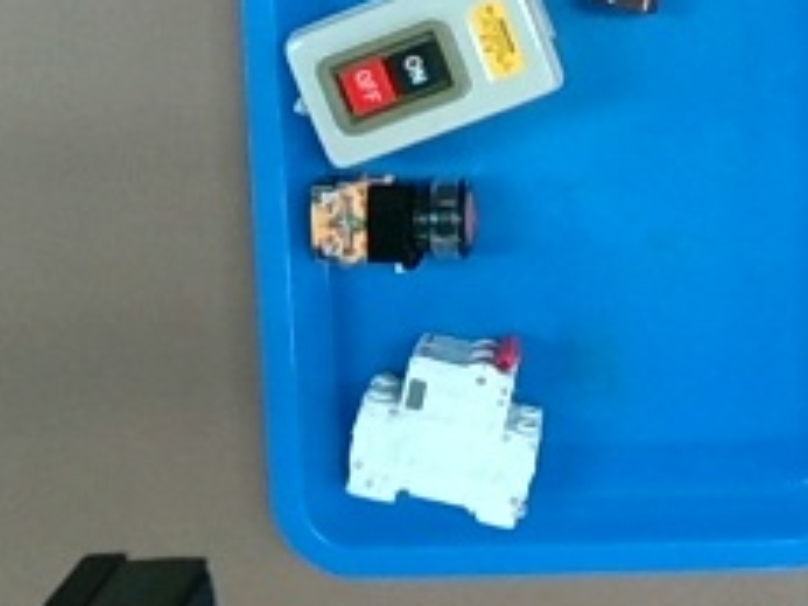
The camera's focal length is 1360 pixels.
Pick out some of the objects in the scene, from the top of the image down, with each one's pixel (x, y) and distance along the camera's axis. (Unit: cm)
1. dark cylindrical capacitor: [407, 222], 56.8 cm
2. white circuit breaker: [452, 429], 57.2 cm

